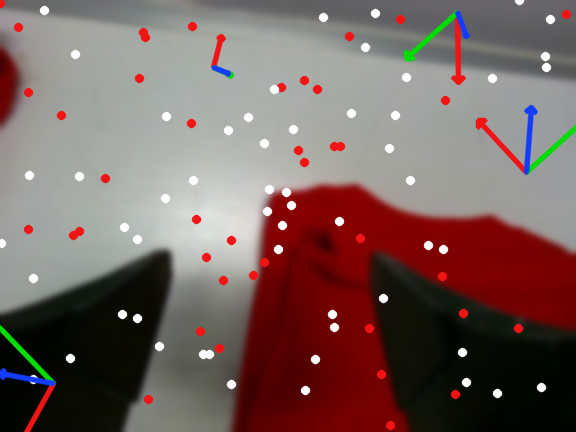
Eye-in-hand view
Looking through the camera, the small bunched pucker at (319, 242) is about 26.1 centimeters away.
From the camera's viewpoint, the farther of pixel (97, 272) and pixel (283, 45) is pixel (283, 45).
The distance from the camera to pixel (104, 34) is 26.7 centimeters.
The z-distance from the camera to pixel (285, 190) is 27.5 centimeters.
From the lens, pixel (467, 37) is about 32.7 centimeters away.
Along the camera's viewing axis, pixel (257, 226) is 26.8 centimeters out.
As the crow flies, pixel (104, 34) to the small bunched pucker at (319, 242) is 22.8 centimeters.
